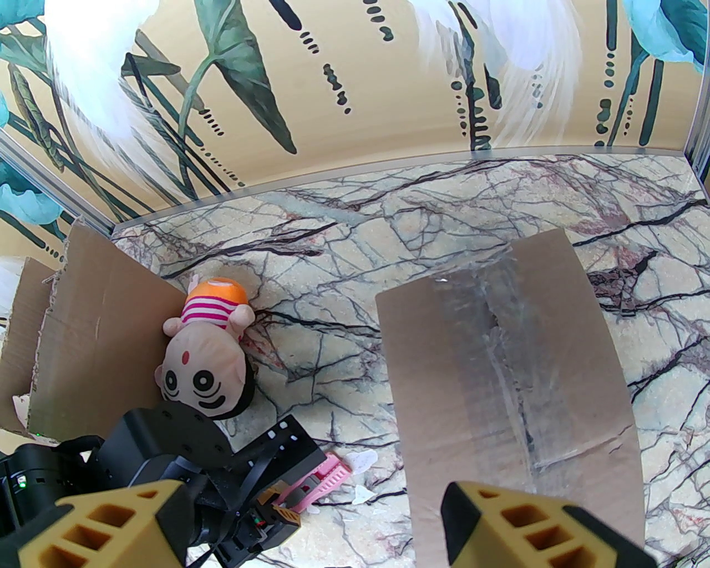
Operator: Check whether the distance from the camera to the knife at pixel (327, 480) exceeds 0.7 metres. Return a boolean.
Robot: False
Operator: Report the depth value at the plush doll at pixel (207, 354).
Robot: 0.36 metres
Operator: Checking: how far is point (390, 543) from my camera right now?
Robot: 0.29 metres
Operator: In this photo, does point (84, 172) lie less than 1.3 metres from the point the shot was taken from? Return a boolean.
Robot: True
Operator: What's the distance to point (222, 81) from the camera position?
Robot: 0.41 metres
Operator: Is point (472, 24) more in the foreground than point (435, 370)? Return a boolean.
Robot: False
Operator: what depth is point (39, 379) at
Robot: 0.25 metres
Operator: Let me check the distance from the knife at pixel (327, 480) to point (222, 81).
Robot: 0.48 metres
